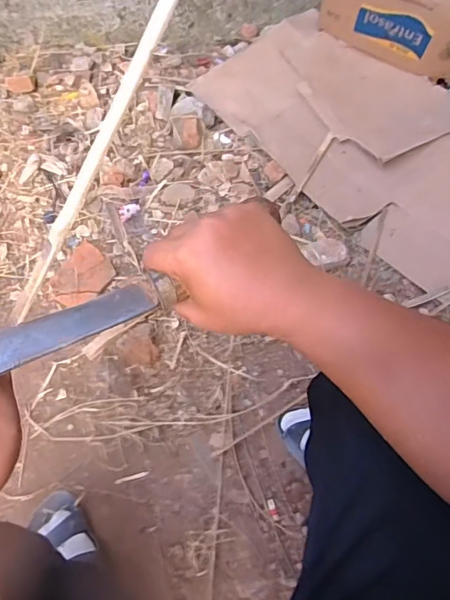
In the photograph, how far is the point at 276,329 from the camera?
34.6 cm

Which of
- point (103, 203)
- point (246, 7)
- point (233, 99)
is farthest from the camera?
point (246, 7)

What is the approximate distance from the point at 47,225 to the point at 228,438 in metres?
0.637

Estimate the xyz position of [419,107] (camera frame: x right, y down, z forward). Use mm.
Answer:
(478, -477, 1180)

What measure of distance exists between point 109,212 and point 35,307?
0.280 metres

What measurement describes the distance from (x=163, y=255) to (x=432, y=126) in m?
1.052

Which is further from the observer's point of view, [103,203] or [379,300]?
[103,203]

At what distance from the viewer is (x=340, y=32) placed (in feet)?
4.143

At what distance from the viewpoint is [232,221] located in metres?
0.348

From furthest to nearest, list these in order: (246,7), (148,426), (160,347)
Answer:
(246,7) > (160,347) > (148,426)

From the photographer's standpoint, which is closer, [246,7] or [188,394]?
[188,394]

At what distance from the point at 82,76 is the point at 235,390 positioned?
3.401 ft

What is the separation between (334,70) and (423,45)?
9.05 inches

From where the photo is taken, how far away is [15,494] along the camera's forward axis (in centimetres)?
81.5

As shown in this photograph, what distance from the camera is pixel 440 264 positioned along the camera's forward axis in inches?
39.73

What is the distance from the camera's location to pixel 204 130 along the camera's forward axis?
122.6 cm

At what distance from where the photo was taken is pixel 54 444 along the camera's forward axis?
88.8cm

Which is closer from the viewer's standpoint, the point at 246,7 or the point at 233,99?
the point at 233,99

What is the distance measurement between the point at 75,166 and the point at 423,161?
2.678ft

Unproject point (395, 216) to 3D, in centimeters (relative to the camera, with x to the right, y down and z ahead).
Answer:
(38.4, -19.2, 109.7)

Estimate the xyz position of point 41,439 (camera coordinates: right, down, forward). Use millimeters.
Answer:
(-338, 253, 881)

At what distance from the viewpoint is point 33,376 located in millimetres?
939

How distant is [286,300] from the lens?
1.114 feet
